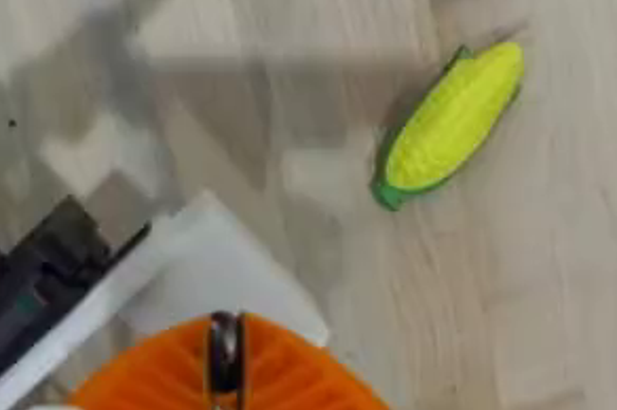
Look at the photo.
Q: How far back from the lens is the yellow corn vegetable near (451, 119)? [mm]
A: 353 millimeters.
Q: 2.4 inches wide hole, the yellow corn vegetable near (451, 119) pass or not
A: Yes.
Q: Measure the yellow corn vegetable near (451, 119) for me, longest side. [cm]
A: 9.5 centimeters.
